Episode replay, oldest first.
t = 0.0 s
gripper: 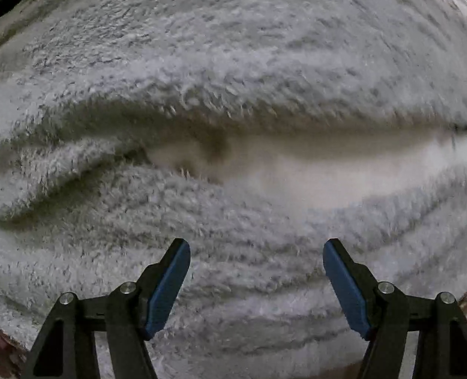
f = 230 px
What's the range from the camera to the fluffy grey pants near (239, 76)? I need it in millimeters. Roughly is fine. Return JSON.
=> {"value_mm": 169}
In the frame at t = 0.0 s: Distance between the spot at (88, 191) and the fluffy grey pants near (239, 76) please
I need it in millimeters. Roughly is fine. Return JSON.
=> {"value_mm": 164}
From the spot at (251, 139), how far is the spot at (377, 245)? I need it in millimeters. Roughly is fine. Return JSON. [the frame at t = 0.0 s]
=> {"value_mm": 155}
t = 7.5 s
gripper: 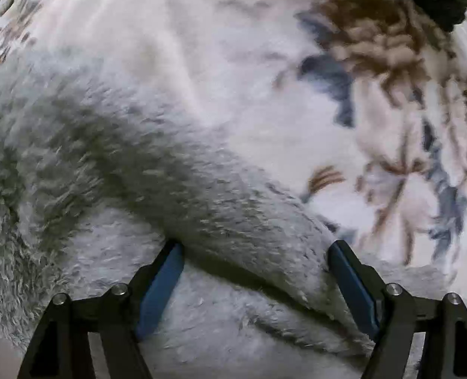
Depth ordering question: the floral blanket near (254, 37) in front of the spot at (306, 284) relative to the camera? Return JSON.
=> {"value": false}
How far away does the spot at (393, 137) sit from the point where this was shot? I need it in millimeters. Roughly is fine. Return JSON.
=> {"value_mm": 148}
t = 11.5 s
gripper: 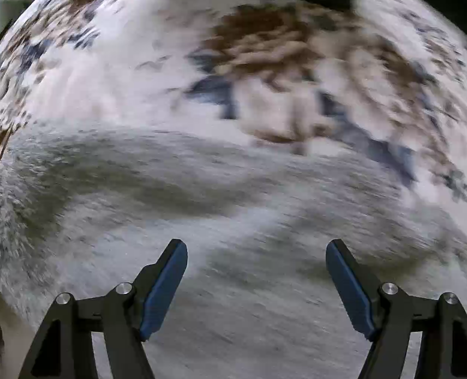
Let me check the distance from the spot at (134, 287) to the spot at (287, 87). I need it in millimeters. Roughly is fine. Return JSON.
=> {"value_mm": 218}
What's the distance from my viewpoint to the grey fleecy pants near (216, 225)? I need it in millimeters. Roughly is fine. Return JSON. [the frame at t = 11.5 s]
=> {"value_mm": 161}
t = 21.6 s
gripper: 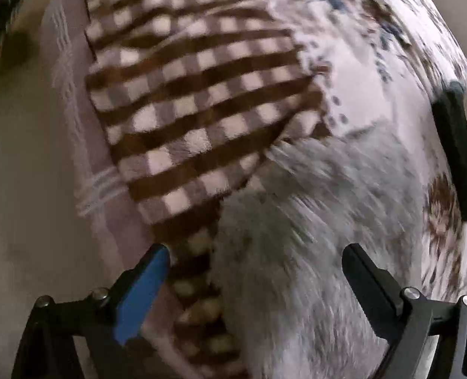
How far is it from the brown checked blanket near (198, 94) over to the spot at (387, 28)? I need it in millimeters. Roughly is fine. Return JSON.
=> {"value_mm": 403}
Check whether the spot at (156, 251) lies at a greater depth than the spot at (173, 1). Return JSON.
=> {"value": false}
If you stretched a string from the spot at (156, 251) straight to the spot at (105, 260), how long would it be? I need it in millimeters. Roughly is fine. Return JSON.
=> {"value_mm": 63}
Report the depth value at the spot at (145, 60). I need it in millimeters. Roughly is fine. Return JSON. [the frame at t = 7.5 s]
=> {"value_mm": 125}
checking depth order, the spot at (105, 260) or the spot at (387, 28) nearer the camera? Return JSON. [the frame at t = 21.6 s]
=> {"value": "spot at (105, 260)"}
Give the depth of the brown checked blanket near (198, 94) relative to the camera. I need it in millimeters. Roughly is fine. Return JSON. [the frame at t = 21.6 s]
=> {"value_mm": 151}
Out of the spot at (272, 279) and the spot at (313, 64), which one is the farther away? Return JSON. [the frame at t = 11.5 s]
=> {"value": "spot at (313, 64)"}
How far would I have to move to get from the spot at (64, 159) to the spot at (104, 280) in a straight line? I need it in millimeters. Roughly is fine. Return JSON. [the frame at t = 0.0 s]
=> {"value_mm": 118}
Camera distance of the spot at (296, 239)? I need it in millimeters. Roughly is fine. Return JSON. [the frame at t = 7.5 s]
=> {"value_mm": 100}
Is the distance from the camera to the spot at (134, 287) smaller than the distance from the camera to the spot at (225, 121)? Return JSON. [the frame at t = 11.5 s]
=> {"value": true}
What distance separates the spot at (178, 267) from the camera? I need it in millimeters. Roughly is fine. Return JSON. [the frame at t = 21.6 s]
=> {"value_mm": 141}
